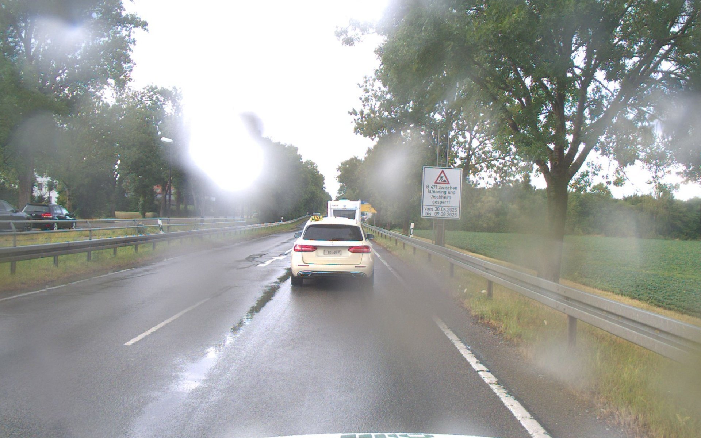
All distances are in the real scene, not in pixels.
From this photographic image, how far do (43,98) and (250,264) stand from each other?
27.9 metres

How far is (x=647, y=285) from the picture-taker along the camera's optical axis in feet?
83.2

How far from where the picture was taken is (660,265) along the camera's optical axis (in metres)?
39.9

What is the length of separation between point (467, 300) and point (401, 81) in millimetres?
7485

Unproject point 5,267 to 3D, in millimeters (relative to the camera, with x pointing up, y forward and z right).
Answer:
(-1235, 14653, -8712)

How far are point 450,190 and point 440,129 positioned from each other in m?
4.33

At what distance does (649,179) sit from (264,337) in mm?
17131

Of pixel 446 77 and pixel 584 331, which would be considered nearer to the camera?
pixel 584 331

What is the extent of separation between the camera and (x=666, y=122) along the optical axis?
12.4 meters

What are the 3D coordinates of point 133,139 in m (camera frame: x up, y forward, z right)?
(6.84, 55.61, -21.02)

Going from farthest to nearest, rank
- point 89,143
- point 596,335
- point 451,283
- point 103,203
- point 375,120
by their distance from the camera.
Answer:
point 103,203
point 89,143
point 375,120
point 451,283
point 596,335

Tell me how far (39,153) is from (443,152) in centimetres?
3180

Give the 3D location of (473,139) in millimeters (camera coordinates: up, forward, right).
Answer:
(4147, 33635, 6698)

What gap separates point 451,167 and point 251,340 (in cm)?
2976

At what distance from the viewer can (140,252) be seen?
21928mm

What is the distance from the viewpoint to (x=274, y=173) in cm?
7793

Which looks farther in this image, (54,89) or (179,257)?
(54,89)

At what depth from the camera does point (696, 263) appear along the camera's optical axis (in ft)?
143

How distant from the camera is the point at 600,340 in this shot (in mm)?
7263

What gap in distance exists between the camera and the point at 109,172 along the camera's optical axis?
62234mm

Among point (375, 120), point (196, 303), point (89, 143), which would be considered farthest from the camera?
point (89, 143)

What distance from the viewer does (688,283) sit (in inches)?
1049

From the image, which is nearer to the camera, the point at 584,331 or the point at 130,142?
the point at 584,331
